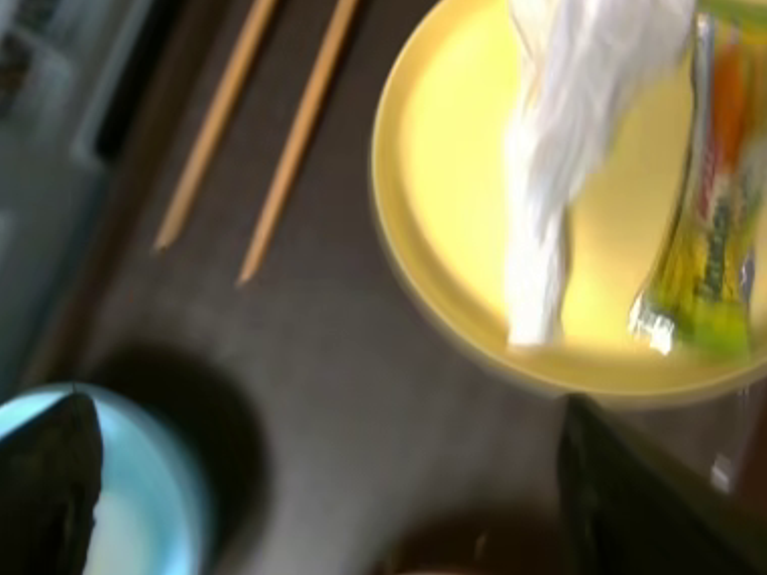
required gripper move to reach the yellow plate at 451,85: right: 5.5 centimeters, up: 0.3 centimeters, forward: 21.0 centimeters
